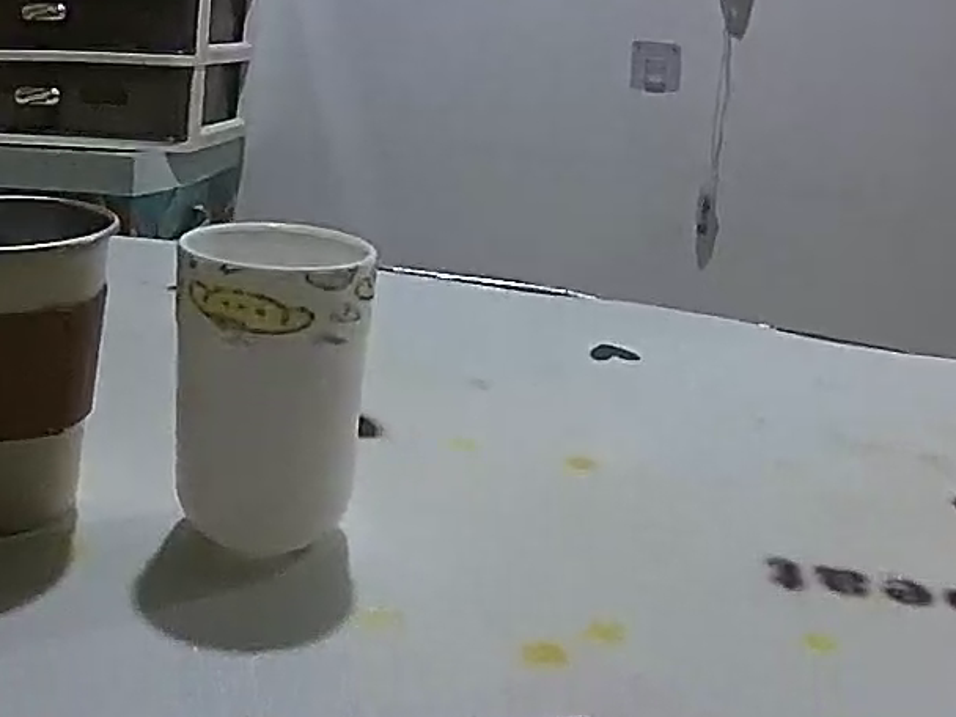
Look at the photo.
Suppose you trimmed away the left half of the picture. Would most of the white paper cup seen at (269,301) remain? No
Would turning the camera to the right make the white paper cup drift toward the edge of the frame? Yes
